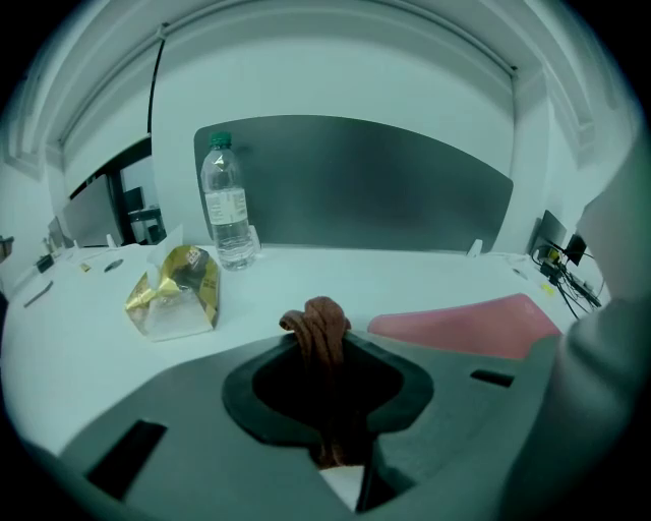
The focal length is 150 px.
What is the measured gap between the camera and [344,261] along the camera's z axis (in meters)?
0.293

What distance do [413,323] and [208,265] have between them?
30.9 cm

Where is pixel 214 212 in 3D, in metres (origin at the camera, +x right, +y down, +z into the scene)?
(-0.164, -0.069, 0.193)

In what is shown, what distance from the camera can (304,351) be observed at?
0.279 feet

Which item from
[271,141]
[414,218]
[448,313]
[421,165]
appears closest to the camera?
[448,313]

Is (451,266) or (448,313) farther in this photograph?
(451,266)

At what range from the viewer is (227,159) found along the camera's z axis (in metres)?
0.175

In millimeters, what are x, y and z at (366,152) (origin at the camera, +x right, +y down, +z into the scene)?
(71, -182, 226)

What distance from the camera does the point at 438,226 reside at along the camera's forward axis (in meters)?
0.305

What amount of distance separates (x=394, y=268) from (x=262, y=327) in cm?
24.6

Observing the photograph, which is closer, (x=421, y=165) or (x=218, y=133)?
(x=218, y=133)

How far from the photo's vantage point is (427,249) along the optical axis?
34.0 centimetres

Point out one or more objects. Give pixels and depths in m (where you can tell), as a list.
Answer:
- bunched brown cloth [320, 327]: 0.092 m
- gold snack packet [177, 290]
- water bottle [227, 209]

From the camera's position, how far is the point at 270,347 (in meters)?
0.073

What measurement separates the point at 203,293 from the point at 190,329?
0.146ft

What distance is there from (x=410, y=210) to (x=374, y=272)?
15.2cm

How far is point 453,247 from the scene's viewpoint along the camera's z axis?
0.340m

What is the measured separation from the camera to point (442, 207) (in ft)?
0.919
